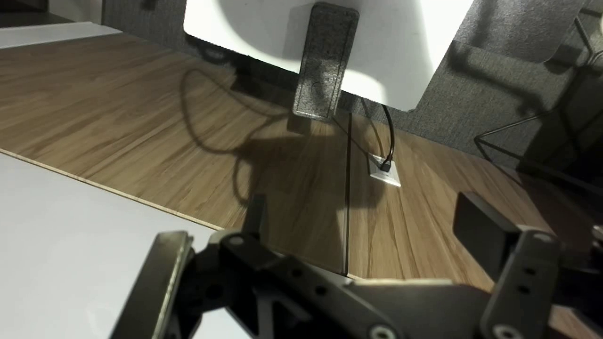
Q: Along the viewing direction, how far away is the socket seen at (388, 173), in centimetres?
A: 88.5
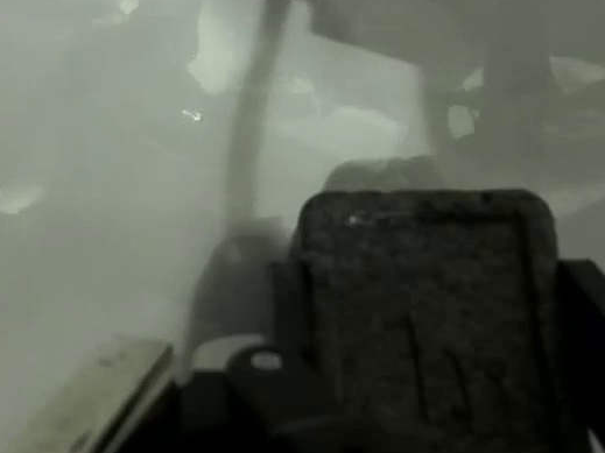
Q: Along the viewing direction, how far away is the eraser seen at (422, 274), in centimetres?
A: 15.8
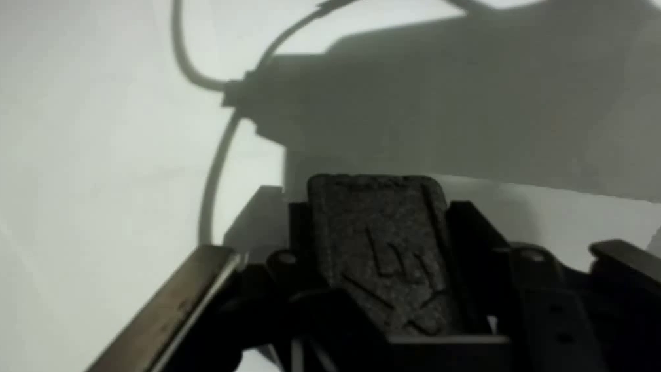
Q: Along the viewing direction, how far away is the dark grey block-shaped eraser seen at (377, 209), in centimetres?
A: 16.7
